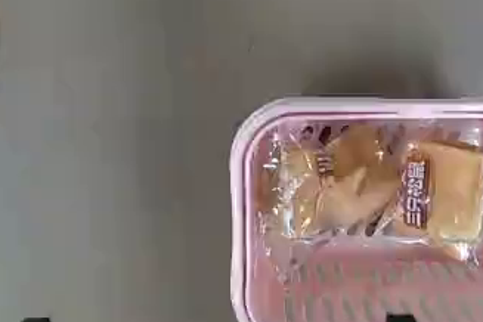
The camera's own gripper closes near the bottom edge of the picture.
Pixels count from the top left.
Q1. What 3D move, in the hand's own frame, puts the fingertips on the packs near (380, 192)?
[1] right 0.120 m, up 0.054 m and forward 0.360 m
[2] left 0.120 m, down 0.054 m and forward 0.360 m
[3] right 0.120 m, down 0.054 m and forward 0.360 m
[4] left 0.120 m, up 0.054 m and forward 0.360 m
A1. 3

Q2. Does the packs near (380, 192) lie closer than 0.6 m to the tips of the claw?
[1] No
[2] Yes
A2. 2

